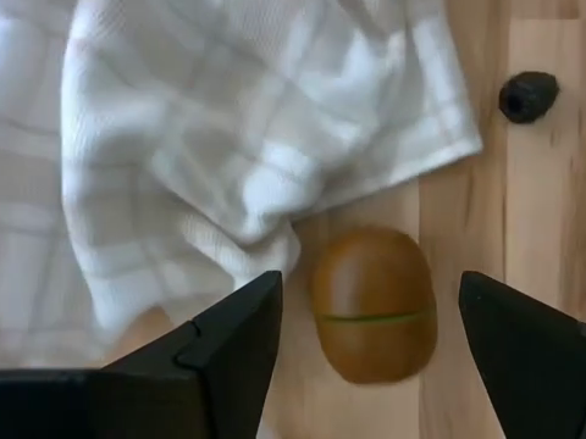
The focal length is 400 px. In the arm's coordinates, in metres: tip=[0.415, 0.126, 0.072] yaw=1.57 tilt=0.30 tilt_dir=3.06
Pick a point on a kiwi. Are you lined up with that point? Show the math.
Kiwi: pixel (372, 304)
Where the gripper would land: (367, 267)
Offset right in the image ≈ 0.002 m
Offset up in the image ≈ -0.013 m
Image right, in the arm's axes = (cos(yaw), sin(yaw)) = (cos(1.57), sin(1.57)) = (0.001, 1.000)
Image up, in the arm's axes = (-sin(yaw), cos(yaw)) = (-1.000, 0.001)
Move = offset right × image right + offset up × image up = 0.002 × (0.001, 1.000) + (-0.013) × (-1.000, 0.001) = (0.013, 0.002) m
Goal = tip + move = (0.415, 0.126) + (0.013, 0.002) = (0.428, 0.128) m
Length of the move = √(0.013² + 0.002²) = 0.013 m
Lined up (within 0.02 m)? 0.013 < 0.02, so yes
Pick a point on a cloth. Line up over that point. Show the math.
Cloth: pixel (194, 145)
Where the gripper would land: (367, 267)
Offset right in the image ≈ -0.066 m
Offset up in the image ≈ 0.047 m
Image right, in the arm's axes = (cos(yaw), sin(yaw)) = (cos(1.57), sin(1.57)) = (0.001, 1.000)
Image up, in the arm's axes = (-sin(yaw), cos(yaw)) = (-1.000, 0.001)
Move = offset right × image right + offset up × image up = -0.066 × (0.001, 1.000) + 0.047 × (-1.000, 0.001) = (-0.047, -0.066) m
Goal = tip + move = (0.415, 0.126) + (-0.047, -0.066) = (0.368, 0.060) m
Length of the move = √((-0.047)² + (-0.066)²) = 0.081 m
Lined up to begin with (within 0.02 m)? 0.081 ≥ 0.02, so no
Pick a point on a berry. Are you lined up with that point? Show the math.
Berry: pixel (528, 96)
Where the gripper would land: (367, 267)
Offset right in the image ≈ 0.073 m
Offset up in the image ≈ 0.072 m
Image right, in the arm's axes = (cos(yaw), sin(yaw)) = (cos(1.57), sin(1.57)) = (0.001, 1.000)
Image up, in the arm's axes = (-sin(yaw), cos(yaw)) = (-1.000, 0.001)
Move = offset right × image right + offset up × image up = 0.073 × (0.001, 1.000) + 0.072 × (-1.000, 0.001) = (-0.072, 0.073) m
Goal = tip + move = (0.415, 0.126) + (-0.072, 0.073) = (0.343, 0.199) m
Length of the move = √((-0.072)² + 0.073²) = 0.103 m
Lined up (within 0.02 m)? 0.103 ≥ 0.02, so no
